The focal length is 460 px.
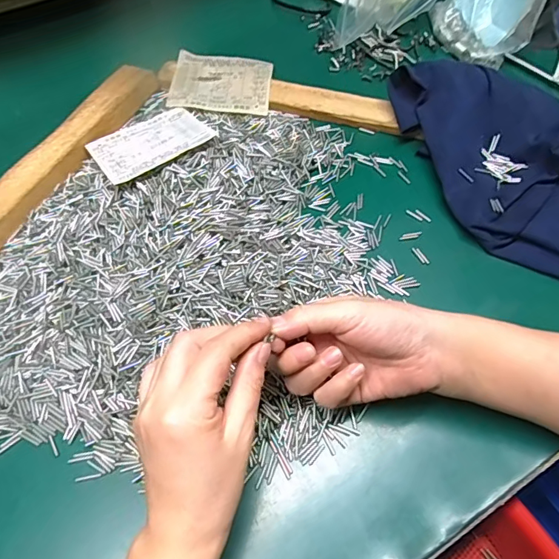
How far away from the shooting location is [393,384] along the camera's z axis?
309 millimetres

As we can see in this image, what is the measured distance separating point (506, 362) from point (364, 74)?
1.267ft

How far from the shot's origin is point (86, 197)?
434 mm

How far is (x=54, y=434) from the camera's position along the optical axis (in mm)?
340

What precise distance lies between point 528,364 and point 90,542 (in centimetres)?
30.9

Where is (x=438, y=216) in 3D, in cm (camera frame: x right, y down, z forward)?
(14.8, -5.9, 43.5)

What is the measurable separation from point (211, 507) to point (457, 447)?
18.7 cm

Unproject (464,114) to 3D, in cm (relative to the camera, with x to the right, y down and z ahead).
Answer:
(18.1, -16.2, 45.6)

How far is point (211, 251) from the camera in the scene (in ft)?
1.298

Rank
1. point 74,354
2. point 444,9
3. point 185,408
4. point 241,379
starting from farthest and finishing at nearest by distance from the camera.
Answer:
point 444,9 > point 74,354 > point 241,379 > point 185,408

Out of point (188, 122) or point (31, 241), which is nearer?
point (31, 241)

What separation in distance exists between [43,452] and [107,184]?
0.236m

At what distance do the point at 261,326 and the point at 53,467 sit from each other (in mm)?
190

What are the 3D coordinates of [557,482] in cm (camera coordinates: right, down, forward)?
(26.9, 19.6, 44.9)

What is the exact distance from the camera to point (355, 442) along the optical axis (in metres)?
0.335

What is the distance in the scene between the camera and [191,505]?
240 millimetres

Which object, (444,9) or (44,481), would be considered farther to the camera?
(444,9)

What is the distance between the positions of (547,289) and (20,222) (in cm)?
47.2

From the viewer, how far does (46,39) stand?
65.1 cm

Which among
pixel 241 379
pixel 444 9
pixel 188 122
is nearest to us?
pixel 241 379

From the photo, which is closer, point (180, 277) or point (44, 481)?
point (44, 481)

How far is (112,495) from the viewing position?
319mm

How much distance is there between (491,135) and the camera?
0.463 meters
